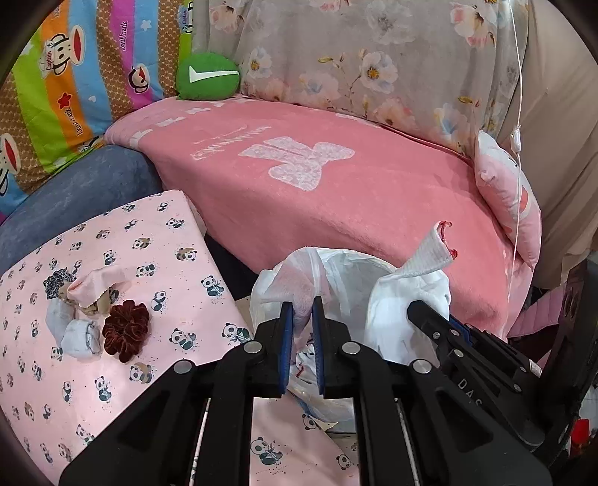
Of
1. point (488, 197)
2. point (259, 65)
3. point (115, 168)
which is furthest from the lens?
point (259, 65)

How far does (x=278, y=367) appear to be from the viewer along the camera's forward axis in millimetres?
72

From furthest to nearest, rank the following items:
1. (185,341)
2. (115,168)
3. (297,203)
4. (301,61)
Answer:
(301,61) → (115,168) → (297,203) → (185,341)

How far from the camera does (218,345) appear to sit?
244mm

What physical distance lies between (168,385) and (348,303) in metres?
0.385

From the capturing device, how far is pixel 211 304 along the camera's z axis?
0.921 feet

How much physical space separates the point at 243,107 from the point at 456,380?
1.033m

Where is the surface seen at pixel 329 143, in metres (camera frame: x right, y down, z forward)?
(0.072, -0.287, 0.604)

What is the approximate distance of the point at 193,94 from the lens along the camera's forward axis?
88.1 cm

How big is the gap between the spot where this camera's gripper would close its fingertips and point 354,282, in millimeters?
274

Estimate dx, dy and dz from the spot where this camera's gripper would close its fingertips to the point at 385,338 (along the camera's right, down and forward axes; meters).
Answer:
(0.055, 0.028, 0.008)

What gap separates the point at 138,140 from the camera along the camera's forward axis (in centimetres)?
57.2

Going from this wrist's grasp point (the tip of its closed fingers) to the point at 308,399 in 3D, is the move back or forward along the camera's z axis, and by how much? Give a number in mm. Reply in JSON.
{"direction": "forward", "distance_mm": 71}

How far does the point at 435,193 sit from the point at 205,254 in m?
0.521

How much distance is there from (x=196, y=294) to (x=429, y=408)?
0.304 m

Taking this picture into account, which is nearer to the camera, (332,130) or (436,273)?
(436,273)

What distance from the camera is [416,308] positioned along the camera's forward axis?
0.495 ft

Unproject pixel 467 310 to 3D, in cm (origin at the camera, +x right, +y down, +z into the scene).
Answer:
(29.5, 11.8, 32.7)

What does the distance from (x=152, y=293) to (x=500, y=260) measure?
66.9cm

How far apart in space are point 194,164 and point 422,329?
0.536 m

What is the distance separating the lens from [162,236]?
0.349m

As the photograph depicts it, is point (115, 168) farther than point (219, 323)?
Yes

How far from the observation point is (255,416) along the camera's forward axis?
192mm

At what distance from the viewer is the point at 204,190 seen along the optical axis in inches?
19.62

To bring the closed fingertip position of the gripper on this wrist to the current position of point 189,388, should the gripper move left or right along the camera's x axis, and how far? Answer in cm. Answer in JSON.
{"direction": "left", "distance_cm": 3.7}

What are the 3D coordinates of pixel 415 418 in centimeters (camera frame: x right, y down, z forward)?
(3.4, 5.4, 5.0)

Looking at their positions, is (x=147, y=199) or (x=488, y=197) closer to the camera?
(x=147, y=199)
